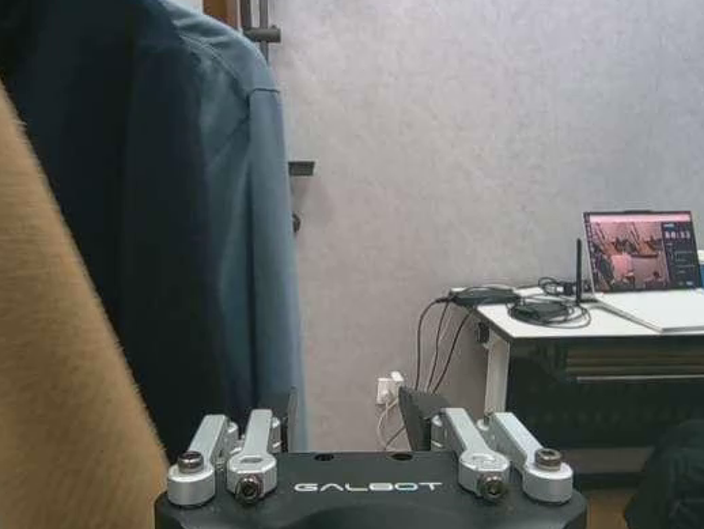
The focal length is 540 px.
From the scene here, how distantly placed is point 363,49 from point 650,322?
106.1 cm

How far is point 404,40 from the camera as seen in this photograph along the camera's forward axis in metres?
1.60

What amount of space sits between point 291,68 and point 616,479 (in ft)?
5.77

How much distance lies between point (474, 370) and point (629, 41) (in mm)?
1114

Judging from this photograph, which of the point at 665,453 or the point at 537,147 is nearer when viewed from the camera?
the point at 665,453

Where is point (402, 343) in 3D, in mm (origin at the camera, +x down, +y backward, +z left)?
(258, -1753, -165)

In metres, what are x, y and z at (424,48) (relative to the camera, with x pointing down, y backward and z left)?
(-0.635, -1.607, -0.213)

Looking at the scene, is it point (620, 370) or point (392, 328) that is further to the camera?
point (392, 328)

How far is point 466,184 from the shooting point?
168.7 cm

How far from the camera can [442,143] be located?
165.8 centimetres

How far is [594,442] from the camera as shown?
1.64 meters

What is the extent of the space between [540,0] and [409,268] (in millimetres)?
874

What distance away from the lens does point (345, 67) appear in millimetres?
1593

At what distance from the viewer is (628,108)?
1.70 m

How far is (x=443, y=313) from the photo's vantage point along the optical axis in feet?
5.71

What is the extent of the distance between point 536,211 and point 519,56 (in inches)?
18.44

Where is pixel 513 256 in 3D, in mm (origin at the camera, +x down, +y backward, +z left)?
(-25, -1742, -514)

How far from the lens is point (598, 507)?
1782mm

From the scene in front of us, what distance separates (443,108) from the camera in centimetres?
164.2

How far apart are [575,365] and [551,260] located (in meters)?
0.53
